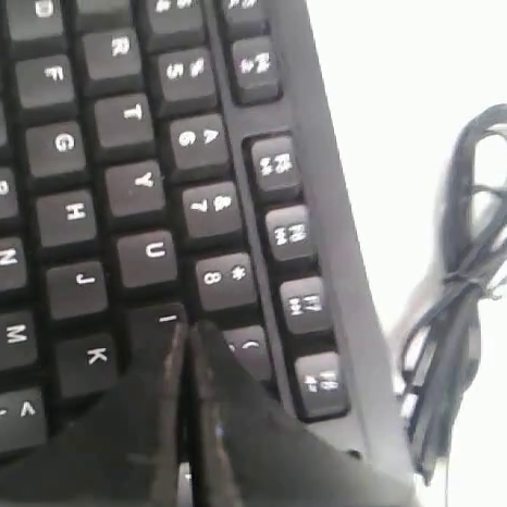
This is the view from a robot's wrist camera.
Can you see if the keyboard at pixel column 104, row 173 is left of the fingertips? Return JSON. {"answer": true}
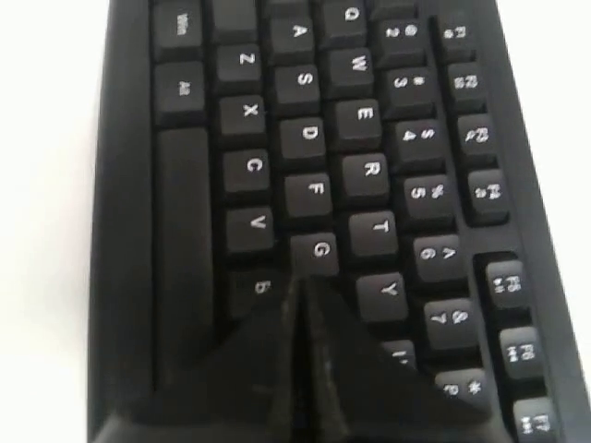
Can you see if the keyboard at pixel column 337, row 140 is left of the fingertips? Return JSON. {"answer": false}
